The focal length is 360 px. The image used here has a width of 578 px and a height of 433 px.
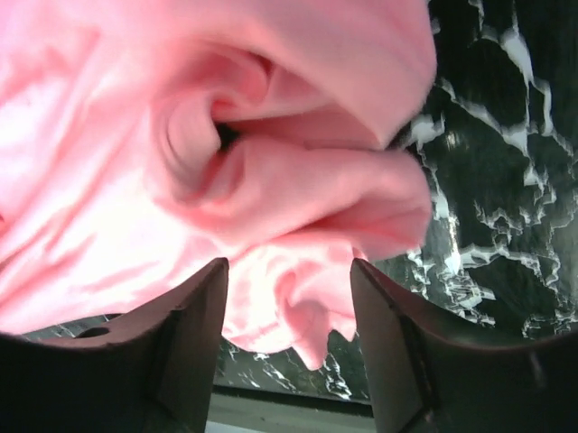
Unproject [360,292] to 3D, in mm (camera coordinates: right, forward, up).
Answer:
(25, 127, -26)

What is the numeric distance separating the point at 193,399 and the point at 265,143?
92 mm

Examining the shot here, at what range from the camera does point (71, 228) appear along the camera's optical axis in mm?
253

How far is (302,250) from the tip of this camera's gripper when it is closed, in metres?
0.017

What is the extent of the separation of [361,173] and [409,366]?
0.261 feet

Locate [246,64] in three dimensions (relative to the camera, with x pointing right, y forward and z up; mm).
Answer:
(-17, 126, 56)

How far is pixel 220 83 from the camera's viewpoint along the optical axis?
0.423 ft

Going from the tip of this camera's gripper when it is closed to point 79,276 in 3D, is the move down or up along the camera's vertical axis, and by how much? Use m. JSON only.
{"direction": "down", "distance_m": 0.028}

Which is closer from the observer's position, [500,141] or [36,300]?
[500,141]

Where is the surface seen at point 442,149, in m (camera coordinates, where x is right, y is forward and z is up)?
(0.061, 0.143, 0.029)

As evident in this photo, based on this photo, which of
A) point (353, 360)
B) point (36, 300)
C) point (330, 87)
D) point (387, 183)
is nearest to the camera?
point (330, 87)

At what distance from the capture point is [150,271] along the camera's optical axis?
269mm

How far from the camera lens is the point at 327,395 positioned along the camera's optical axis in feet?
1.198

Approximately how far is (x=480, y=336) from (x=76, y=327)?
1.582ft

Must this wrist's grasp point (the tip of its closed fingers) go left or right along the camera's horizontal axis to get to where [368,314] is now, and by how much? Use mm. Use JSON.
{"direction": "right", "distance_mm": 26}

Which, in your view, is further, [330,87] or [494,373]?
[330,87]

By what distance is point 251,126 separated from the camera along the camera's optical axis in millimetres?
142

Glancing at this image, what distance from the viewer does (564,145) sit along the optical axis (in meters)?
0.129

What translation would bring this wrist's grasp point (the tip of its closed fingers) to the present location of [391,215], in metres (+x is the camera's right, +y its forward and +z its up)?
(0.044, 0.002, 0.022)

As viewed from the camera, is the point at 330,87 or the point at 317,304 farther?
the point at 317,304

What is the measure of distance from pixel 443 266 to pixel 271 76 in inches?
5.24

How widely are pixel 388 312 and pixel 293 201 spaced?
2.61 inches

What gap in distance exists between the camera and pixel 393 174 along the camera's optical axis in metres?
0.139

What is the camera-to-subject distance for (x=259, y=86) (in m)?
0.126

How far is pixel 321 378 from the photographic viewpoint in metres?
0.337

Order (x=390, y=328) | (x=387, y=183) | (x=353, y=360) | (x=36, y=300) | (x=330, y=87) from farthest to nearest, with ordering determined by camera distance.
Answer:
(x=36, y=300) > (x=353, y=360) > (x=387, y=183) > (x=330, y=87) > (x=390, y=328)

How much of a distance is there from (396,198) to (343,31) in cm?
6.7
